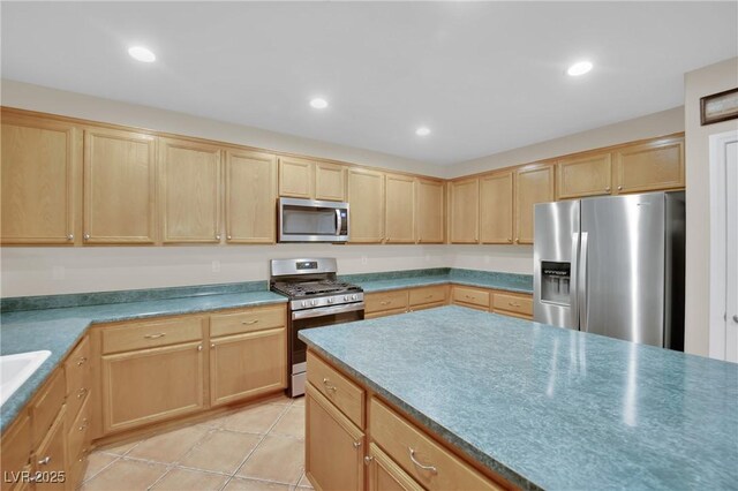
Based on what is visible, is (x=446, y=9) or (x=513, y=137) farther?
(x=513, y=137)

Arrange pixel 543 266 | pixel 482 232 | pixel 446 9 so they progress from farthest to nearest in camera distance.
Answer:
pixel 482 232 > pixel 543 266 > pixel 446 9

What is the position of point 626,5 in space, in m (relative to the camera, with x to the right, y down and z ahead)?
(1.23, -1.15, 1.53)

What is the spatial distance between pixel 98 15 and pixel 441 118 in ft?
8.02

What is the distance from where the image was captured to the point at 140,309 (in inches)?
96.1

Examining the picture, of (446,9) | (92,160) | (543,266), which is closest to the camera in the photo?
(446,9)

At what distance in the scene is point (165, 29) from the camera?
1.73 meters

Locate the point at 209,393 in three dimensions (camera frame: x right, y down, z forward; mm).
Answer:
(-1287, 1194, 2586)

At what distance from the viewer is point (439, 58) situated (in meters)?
1.99

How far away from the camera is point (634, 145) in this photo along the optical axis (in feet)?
9.38

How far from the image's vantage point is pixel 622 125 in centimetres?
306

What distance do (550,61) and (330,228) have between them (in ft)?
7.79

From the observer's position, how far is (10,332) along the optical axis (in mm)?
1783

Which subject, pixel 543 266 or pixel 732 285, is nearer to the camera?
pixel 732 285

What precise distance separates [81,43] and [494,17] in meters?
2.30

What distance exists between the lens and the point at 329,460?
1521 mm

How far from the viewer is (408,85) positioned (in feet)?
7.71

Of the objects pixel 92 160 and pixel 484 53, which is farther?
pixel 92 160

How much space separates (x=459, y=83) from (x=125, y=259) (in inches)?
119

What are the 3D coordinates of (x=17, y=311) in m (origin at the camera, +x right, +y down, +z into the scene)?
(-2.53, 0.48, 2.31)

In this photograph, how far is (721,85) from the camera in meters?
2.02

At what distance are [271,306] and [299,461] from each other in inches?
48.1

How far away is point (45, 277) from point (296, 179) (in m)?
2.15
